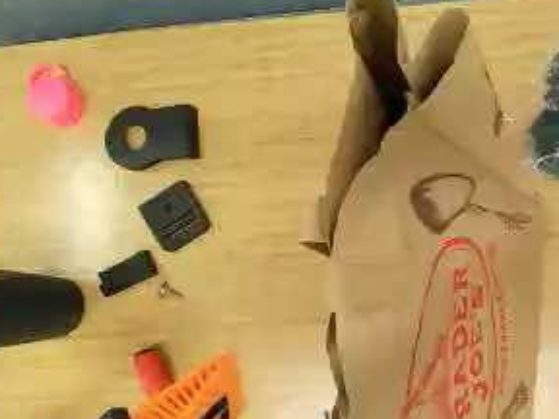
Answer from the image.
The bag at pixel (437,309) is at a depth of 282 mm.
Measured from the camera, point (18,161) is 675 mm away.
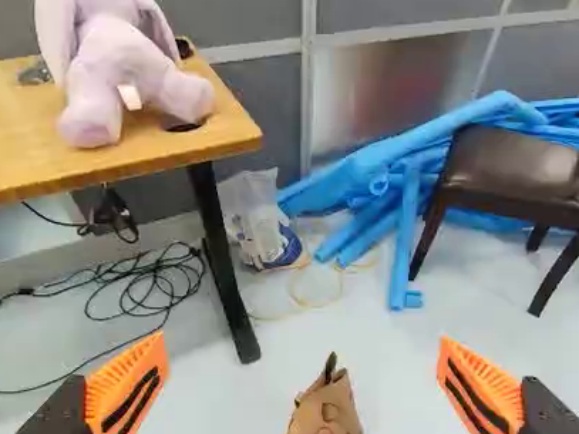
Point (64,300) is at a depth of 1189 mm.
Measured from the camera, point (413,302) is 1128 mm away.
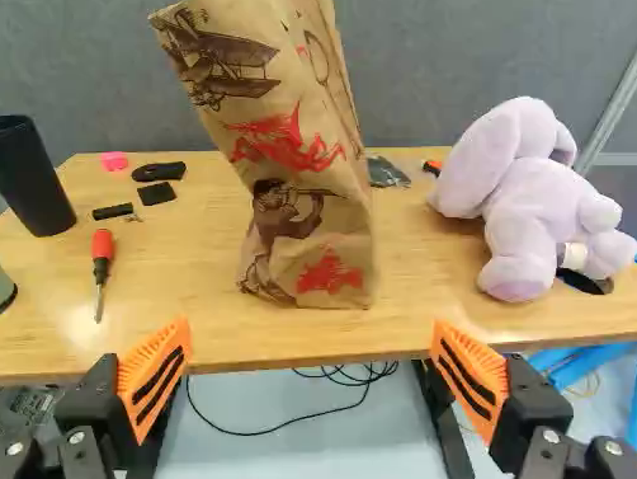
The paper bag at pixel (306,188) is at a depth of 282 mm.
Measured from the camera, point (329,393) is 984 mm away.
